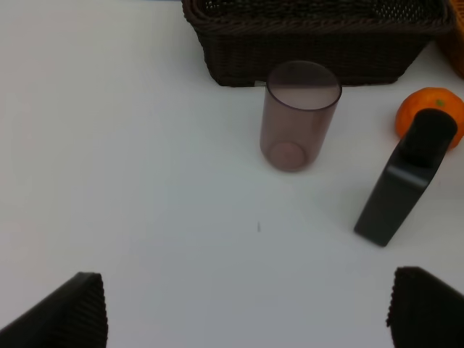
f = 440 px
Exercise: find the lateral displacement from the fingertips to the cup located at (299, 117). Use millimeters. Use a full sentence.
The horizontal offset in the image from the tool tip to the cup located at (299, 117) is 54 millimeters right.

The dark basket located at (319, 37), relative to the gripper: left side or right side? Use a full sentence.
With the gripper as reference, the dark basket located at (319, 37) sits to the right.

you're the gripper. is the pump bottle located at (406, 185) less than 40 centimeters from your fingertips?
yes

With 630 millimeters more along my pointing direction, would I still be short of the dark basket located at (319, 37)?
no

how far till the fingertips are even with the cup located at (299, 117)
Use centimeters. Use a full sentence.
Counting only the direction the gripper points, the cup located at (299, 117) is ahead of the jaw tips by 27.3 centimeters.

